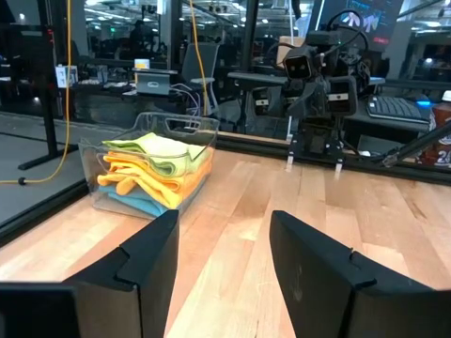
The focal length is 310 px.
Input: What's the distance from the claw tips to the lime green towel at 173,160, in millimetres? Roughly is fine.
Output: It's 354 mm.
